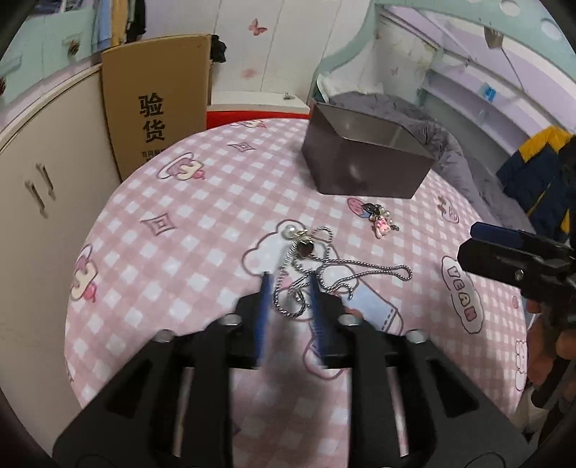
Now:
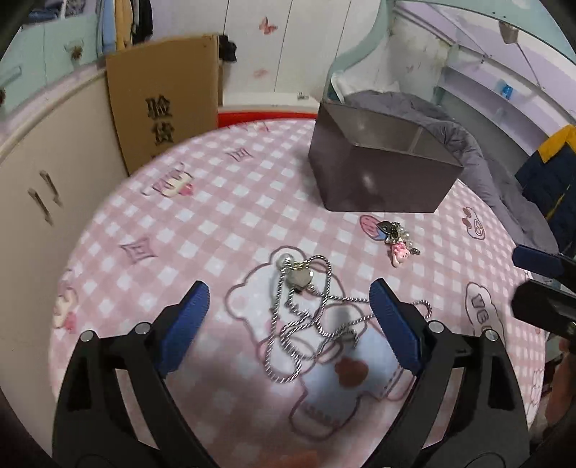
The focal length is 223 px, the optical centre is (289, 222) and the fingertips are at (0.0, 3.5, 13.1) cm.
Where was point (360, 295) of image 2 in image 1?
[352, 258]
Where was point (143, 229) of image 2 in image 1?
[162, 207]
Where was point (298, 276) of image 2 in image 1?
[301, 242]
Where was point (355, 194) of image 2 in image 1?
[343, 180]
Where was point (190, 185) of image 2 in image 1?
[201, 171]
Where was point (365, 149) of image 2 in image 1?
[354, 142]
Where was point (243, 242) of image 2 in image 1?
[253, 216]
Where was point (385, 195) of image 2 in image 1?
[368, 182]
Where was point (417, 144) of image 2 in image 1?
[396, 140]
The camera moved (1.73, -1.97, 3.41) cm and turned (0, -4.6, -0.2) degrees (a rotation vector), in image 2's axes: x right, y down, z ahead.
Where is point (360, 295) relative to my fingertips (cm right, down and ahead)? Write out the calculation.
Match in image 1: (352, 258)
Lens distortion: too large to triangulate
Estimated depth ≈ 14.2 cm
Right of the camera ≈ 4.9 cm
Down from the camera ≈ 5.0 cm
Offset = (right, down, depth) − fingertips = (4.9, 5.0, 14.2) − (0.0, 3.5, 13.1) = (4.9, 1.5, 1.1) cm
Would closing now pinch that exact spot? maybe
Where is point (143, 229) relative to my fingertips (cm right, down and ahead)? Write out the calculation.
Match in image 1: (162, 207)
Lens distortion: too large to triangulate
Estimated depth ≈ 14.7 cm
Right of the camera ≈ -11.5 cm
Down from the camera ≈ 0.6 cm
Offset = (right, down, depth) − fingertips = (-11.5, 0.6, 14.7) − (0.0, 3.5, 13.1) = (-11.5, -2.9, 1.6) cm
Would closing now pinch that exact spot? no
